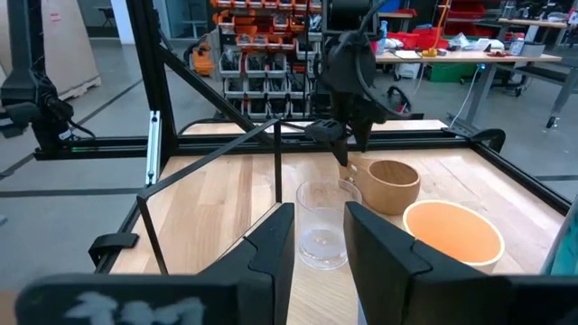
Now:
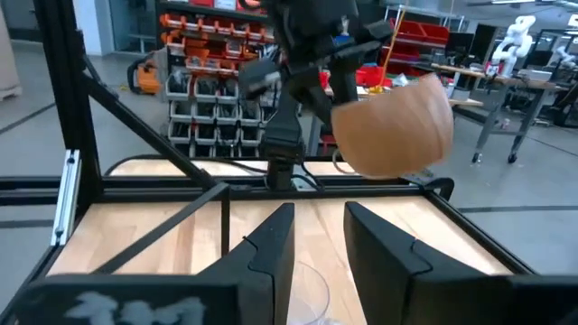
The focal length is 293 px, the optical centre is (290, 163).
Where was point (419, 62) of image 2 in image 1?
[484, 19]
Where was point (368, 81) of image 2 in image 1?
[420, 44]
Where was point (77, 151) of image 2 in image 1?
[158, 111]
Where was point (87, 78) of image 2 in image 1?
[162, 48]
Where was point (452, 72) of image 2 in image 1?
[526, 26]
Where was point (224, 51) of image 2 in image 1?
[271, 25]
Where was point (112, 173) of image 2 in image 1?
[184, 133]
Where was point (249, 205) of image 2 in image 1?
[298, 156]
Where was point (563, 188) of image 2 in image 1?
out of view
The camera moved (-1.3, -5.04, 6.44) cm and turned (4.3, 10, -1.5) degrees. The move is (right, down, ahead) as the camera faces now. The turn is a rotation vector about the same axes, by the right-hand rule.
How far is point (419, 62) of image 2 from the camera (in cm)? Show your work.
Same point in image 1: (484, 19)
Lens distortion: small
Corrected for the turn = (484, 19) rotated by (-4.3, -10, 1.5) degrees = (416, 61)
Shift in x = 416 - 419 = -3 px, too small to triangulate
Estimated depth ≈ 445.0 cm
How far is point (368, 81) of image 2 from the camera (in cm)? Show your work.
Same point in image 1: (420, 44)
Lens distortion: small
Corrected for the turn = (420, 44) rotated by (-4.3, -10, 1.5) degrees = (363, 77)
Shift in x = 363 - 368 = -5 px, too small to triangulate
Estimated depth ≈ 251.0 cm
